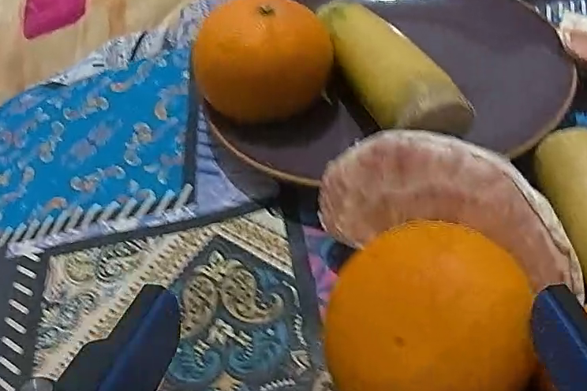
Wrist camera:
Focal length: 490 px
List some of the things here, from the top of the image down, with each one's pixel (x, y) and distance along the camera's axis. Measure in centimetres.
- yellow-green cylindrical vegetable: [400, 86]; 19.6 cm
- peeled pomelo segment: [388, 180]; 16.3 cm

